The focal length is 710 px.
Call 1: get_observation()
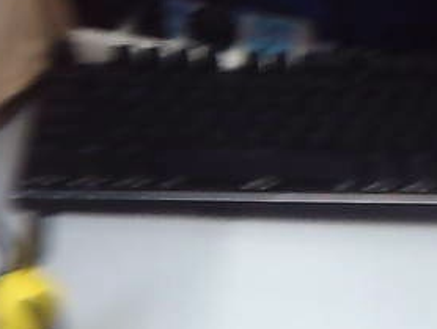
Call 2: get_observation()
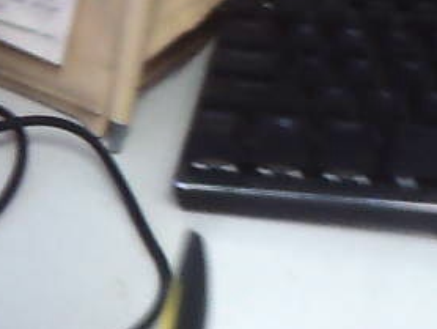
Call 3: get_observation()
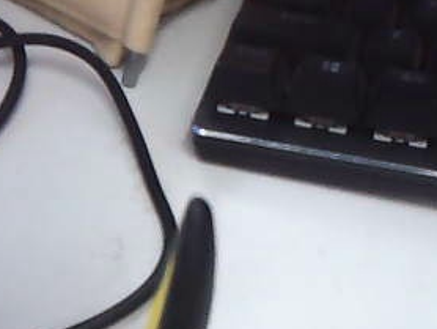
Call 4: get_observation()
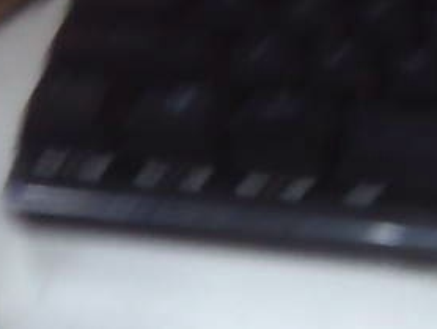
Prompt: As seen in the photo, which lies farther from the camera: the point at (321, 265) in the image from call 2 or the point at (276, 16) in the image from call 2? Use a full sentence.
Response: For the point at (321, 265) in the image from call 2 versus the point at (276, 16) in the image from call 2, the deeper object is the point at (276, 16) in the image from call 2.

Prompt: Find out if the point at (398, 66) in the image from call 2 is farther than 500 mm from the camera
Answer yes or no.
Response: No

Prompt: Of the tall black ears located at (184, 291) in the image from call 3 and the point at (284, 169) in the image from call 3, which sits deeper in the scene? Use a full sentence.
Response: Out of the tall black ears located at (184, 291) in the image from call 3 and the point at (284, 169) in the image from call 3, the one further from the camera is the point at (284, 169) in the image from call 3.

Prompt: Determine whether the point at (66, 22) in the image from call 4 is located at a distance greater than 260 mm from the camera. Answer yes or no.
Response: No

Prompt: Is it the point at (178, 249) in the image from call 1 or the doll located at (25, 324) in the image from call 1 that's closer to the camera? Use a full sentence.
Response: When the point at (178, 249) in the image from call 1 and the doll located at (25, 324) in the image from call 1 are compared by distance to the camera, the closer is the doll located at (25, 324) in the image from call 1.

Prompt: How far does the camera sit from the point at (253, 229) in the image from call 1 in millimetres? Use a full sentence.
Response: The z-distance from the camera to the point at (253, 229) in the image from call 1 is 406 mm.

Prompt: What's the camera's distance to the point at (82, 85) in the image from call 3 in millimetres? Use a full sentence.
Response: The camera depth at the point at (82, 85) in the image from call 3 is 250 mm.

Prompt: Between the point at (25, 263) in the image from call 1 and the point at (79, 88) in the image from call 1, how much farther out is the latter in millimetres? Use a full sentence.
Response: The extra depth of the point at (79, 88) in the image from call 1 over the point at (25, 263) in the image from call 1 is 147 mm.

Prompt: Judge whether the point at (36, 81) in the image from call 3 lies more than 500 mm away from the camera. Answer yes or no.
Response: No

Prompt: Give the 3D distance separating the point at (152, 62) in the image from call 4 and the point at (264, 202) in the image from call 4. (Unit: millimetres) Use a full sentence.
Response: The direct distance between the point at (152, 62) in the image from call 4 and the point at (264, 202) in the image from call 4 works out to 43 mm.

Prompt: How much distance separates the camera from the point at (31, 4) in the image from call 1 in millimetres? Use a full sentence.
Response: The image puts the point at (31, 4) in the image from call 1 at a depth of 446 mm.

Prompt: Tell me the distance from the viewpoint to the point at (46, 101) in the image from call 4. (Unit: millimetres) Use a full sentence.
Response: Looking through the camera, the point at (46, 101) in the image from call 4 is about 169 mm away.

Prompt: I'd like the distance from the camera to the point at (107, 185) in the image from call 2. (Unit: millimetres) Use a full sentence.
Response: From where the picture was taken, the point at (107, 185) in the image from call 2 is about 277 mm away.

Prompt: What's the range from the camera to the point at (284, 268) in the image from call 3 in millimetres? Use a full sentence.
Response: Looking through the camera, the point at (284, 268) in the image from call 3 is about 193 mm away.

